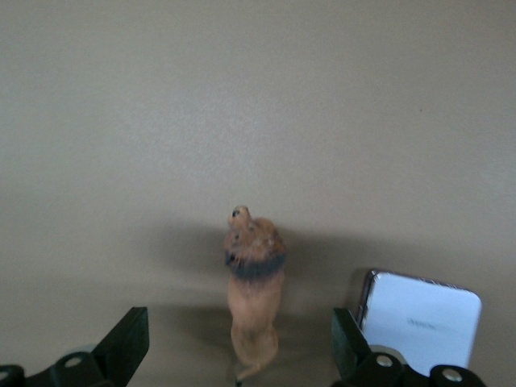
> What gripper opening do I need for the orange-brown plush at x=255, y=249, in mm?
29 millimeters.
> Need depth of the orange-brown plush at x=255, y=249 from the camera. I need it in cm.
14.5 centimeters.
